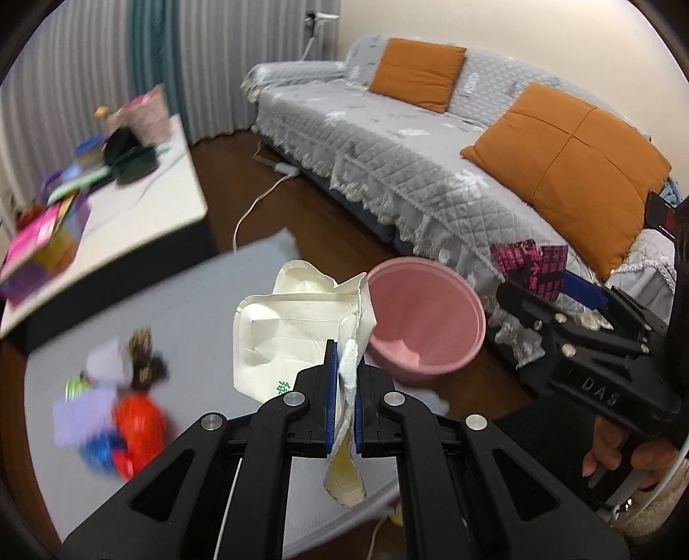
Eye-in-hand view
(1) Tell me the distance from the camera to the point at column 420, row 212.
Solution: Roughly 0.685 meters
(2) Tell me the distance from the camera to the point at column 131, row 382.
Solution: Roughly 0.253 meters
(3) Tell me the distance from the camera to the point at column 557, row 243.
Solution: Roughly 0.408 meters
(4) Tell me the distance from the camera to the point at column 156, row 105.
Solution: Roughly 0.549 meters
